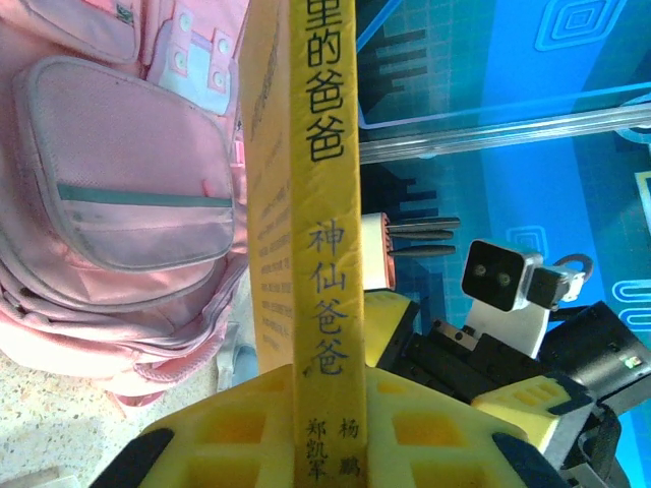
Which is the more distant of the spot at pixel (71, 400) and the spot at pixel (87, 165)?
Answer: the spot at pixel (71, 400)
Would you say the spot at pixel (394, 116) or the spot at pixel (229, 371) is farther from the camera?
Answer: the spot at pixel (394, 116)
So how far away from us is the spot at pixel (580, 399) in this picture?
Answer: 7.6 in
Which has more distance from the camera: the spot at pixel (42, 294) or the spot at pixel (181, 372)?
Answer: the spot at pixel (181, 372)
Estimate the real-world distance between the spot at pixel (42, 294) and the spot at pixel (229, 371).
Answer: 10.8 in
